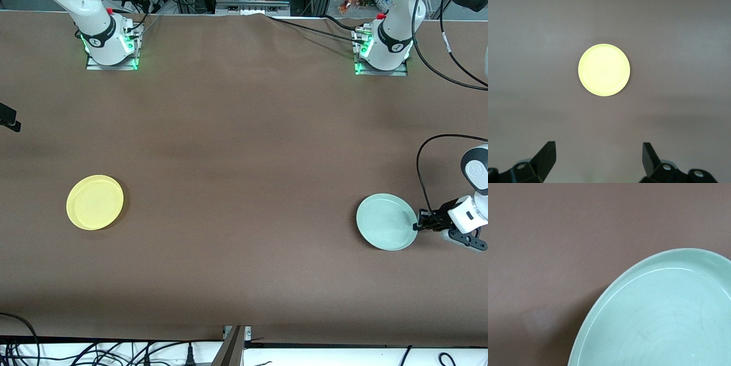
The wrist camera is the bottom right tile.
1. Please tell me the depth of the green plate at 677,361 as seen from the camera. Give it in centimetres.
about 18.6 cm
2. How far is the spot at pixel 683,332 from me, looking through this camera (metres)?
about 0.187 m
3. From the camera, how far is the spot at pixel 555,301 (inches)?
about 8.4 in
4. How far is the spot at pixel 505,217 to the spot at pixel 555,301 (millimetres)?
about 81 mm
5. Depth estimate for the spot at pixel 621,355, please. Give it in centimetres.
about 16.4 cm
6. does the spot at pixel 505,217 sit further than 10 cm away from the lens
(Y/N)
Y
